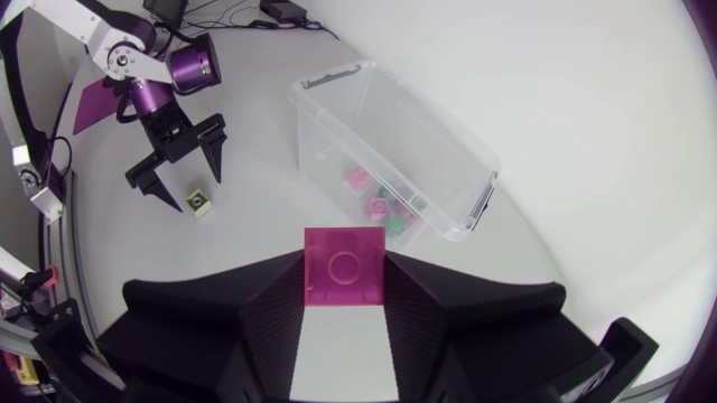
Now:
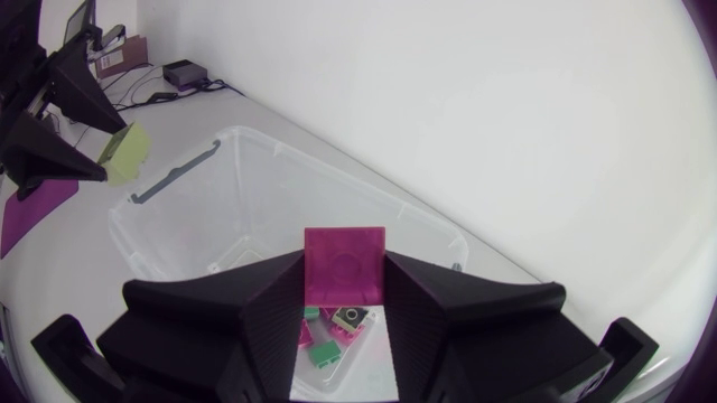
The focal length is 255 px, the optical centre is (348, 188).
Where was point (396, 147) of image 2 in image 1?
[460, 110]
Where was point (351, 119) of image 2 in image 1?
[430, 81]
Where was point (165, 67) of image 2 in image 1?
[264, 1]
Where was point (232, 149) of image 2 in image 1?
[366, 75]
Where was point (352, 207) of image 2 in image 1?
[439, 129]
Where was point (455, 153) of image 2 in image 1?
[502, 126]
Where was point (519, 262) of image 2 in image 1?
[530, 227]
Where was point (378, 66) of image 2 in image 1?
[461, 48]
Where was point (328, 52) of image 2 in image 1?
[425, 26]
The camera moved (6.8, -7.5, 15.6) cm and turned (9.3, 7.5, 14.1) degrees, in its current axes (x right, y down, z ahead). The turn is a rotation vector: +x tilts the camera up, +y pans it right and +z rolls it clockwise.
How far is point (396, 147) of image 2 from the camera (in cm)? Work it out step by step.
In image 1: (460, 110)
Lens distortion: too large to triangulate
Depth by eye ≈ 50.8 cm
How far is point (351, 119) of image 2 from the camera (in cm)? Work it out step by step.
In image 1: (430, 81)
Lens distortion: too large to triangulate
Depth by eye ≈ 54.4 cm
